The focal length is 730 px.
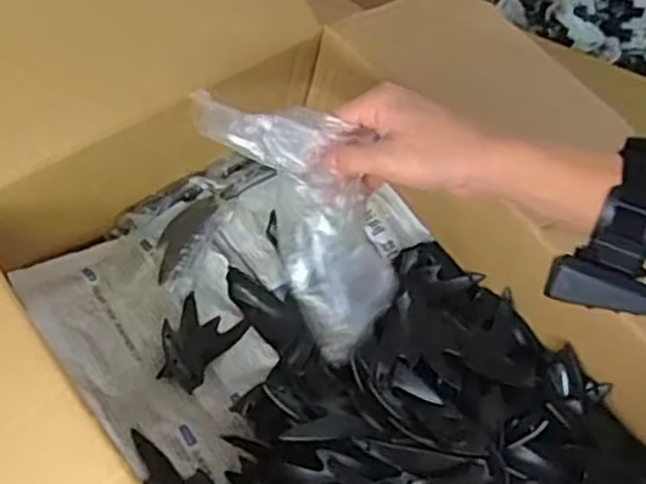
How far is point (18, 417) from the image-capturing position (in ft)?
1.518

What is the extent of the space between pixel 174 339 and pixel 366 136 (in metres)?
0.252

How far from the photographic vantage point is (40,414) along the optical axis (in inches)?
18.11

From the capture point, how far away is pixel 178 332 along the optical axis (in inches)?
24.85

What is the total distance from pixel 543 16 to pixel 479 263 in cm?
105.8

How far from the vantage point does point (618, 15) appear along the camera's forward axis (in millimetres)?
1473

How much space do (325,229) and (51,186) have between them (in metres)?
0.231

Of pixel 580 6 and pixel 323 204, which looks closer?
pixel 323 204

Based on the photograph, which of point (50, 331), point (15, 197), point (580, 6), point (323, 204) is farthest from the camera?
point (580, 6)

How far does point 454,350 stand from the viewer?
62.2 centimetres

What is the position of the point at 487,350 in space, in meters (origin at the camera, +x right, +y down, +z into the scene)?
(0.141, 0.094, 0.630)

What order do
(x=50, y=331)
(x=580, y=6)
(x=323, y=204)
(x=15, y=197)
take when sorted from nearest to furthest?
(x=323, y=204)
(x=15, y=197)
(x=50, y=331)
(x=580, y=6)

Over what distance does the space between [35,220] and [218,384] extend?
20.7 cm

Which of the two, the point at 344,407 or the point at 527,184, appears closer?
the point at 527,184

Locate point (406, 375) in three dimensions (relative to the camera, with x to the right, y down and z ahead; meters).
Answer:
(0.068, 0.109, 0.594)

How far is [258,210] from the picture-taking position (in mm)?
707

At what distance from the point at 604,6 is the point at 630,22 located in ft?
0.201

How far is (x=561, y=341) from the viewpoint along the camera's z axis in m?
0.629

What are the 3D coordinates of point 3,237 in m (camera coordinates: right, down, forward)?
(-0.263, -0.004, 0.587)

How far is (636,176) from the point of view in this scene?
1.446ft

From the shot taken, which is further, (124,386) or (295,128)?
(124,386)

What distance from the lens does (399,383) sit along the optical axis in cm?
59.2

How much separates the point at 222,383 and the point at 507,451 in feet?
0.785
